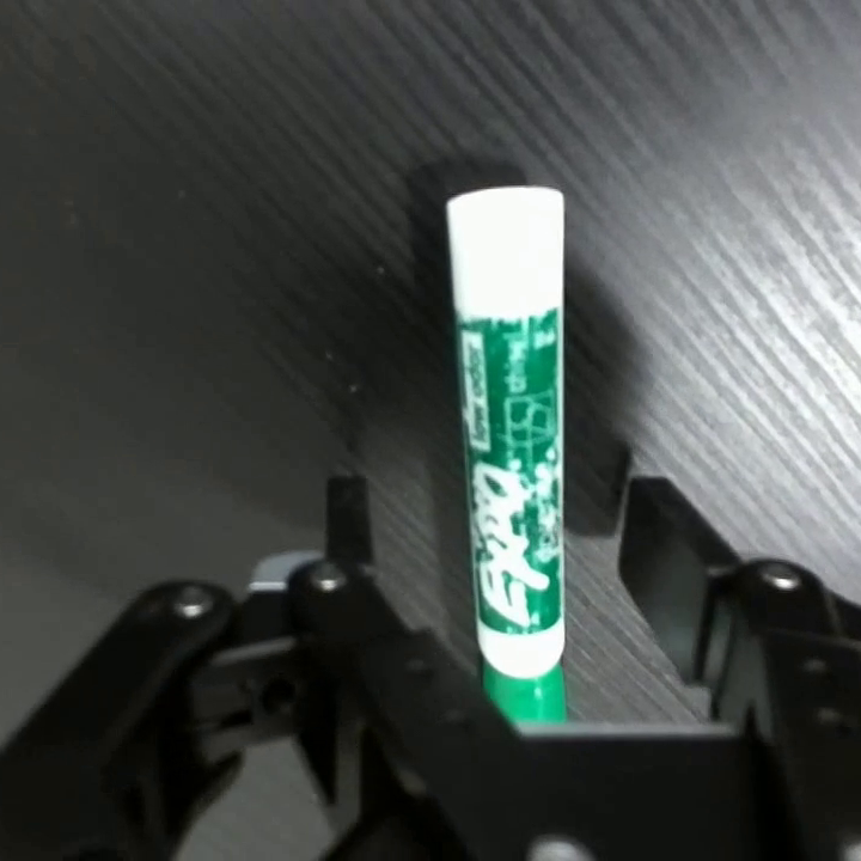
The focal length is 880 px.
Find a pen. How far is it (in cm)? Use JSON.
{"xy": [516, 456], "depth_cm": 14.6}
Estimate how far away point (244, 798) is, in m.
0.208
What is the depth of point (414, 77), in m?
0.142
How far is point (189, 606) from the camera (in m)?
0.115
